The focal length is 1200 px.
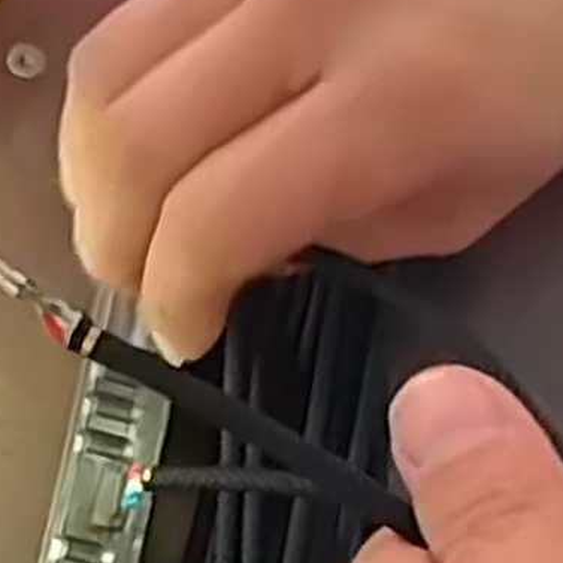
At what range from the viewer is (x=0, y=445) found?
0.247 meters

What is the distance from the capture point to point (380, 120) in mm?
194

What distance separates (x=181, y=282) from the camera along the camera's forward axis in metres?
0.203

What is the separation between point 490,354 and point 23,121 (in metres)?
0.179

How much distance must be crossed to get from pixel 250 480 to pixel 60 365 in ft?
0.231

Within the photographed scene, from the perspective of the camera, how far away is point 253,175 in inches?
7.71

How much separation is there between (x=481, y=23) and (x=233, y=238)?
0.053 m

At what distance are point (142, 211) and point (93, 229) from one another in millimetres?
13

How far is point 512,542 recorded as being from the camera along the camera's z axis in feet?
0.461

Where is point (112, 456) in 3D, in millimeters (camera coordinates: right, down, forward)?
(-33, 34, 233)

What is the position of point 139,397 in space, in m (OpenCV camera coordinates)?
(-0.029, 0.023, 0.239)

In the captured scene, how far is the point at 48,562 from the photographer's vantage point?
0.223 m

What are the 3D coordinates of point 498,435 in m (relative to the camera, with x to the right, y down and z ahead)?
(0.028, 0.020, 0.154)

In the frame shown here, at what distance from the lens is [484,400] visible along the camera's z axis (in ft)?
0.526

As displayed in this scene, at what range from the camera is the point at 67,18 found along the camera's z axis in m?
0.297

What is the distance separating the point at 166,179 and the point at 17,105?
9.9 cm

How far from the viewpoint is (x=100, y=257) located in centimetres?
21.6
